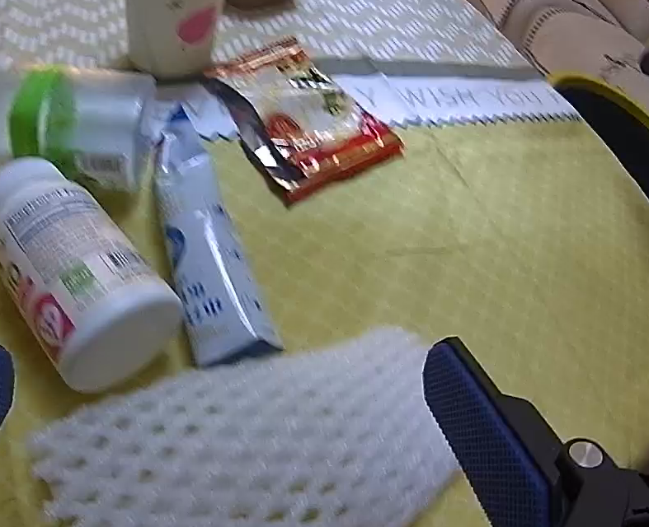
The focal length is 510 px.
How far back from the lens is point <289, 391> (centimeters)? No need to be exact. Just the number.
16
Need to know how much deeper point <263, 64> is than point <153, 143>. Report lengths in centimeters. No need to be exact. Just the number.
7
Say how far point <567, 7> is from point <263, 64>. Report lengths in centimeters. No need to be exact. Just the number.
163
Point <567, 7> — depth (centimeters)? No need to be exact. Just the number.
144
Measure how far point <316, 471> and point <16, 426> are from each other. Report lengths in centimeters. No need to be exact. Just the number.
10
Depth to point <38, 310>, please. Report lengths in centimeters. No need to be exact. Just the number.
14
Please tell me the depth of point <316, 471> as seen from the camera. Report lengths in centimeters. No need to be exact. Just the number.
15
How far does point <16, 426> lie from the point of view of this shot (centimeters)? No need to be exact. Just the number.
15
